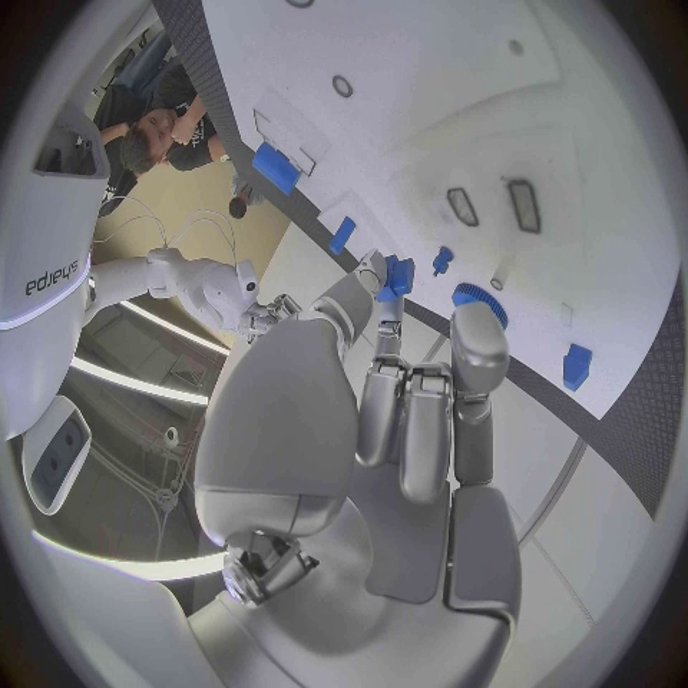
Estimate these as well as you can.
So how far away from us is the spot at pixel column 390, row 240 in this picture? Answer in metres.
0.206 m
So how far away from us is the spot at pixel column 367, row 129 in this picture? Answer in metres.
0.087 m
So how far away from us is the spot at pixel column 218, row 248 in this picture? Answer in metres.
1.929 m
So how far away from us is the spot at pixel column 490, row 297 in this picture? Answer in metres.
0.141 m
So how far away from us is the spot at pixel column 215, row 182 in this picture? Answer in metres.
1.566 m
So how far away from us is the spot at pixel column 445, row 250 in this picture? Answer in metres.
0.145 m
